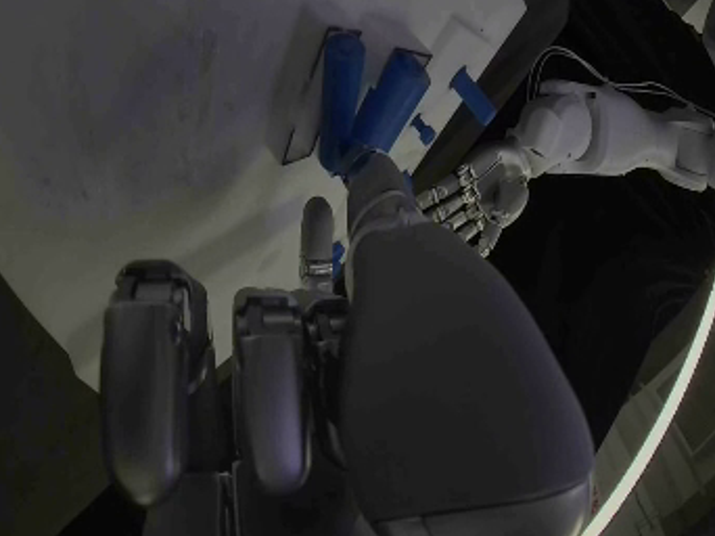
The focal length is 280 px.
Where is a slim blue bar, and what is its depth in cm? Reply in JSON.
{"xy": [383, 114], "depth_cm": 12.0}
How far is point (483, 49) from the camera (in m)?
0.21
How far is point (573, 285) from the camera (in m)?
0.80
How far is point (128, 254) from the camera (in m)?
0.09
